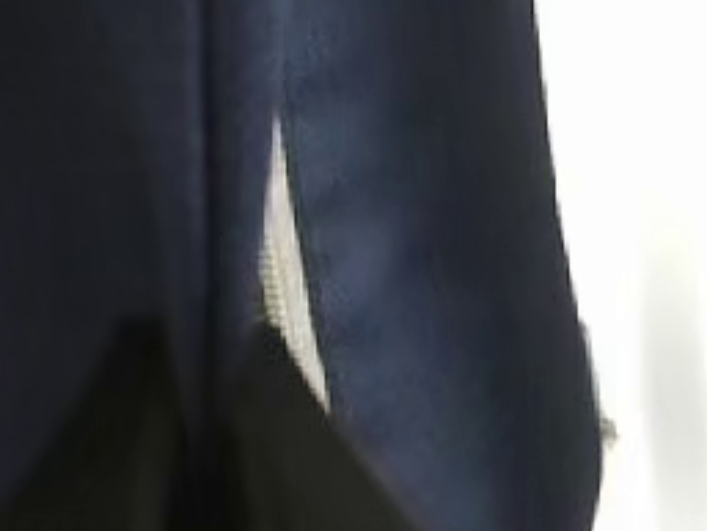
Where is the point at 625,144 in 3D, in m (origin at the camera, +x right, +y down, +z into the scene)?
(0.108, -0.049, 0.560)

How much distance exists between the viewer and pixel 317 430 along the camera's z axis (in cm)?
9.9

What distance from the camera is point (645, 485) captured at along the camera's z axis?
0.61 m

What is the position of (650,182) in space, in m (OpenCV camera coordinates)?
(0.121, -0.035, 0.578)

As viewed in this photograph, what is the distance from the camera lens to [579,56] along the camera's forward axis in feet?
1.73

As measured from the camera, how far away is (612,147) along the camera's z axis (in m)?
0.55

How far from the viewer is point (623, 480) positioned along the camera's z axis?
59.2 centimetres

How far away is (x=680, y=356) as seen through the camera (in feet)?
2.01

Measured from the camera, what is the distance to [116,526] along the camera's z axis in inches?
3.31

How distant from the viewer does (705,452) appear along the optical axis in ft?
2.10

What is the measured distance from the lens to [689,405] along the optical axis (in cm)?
62.4

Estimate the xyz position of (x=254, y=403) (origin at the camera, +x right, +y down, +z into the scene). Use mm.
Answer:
(-7, 10, 102)

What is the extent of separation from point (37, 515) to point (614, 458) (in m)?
0.52
